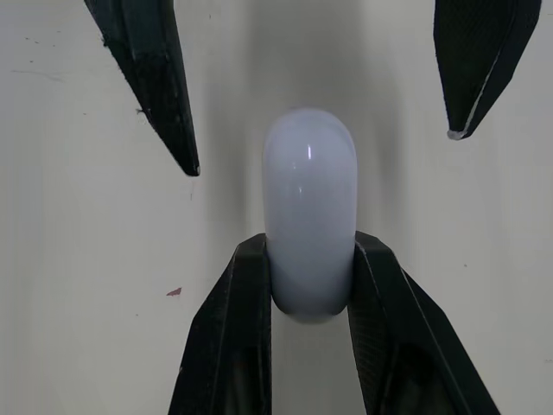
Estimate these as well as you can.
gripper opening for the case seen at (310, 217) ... 2.1 centimeters
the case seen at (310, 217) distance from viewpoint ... 6.9 centimeters
